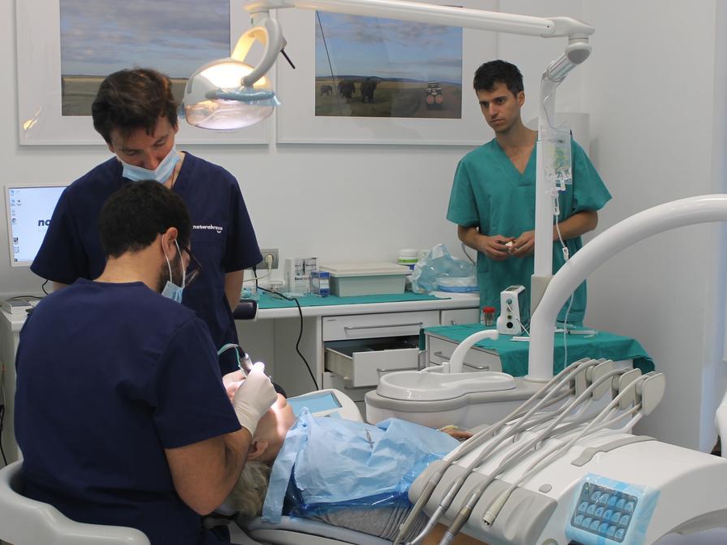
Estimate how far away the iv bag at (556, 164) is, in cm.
206.8
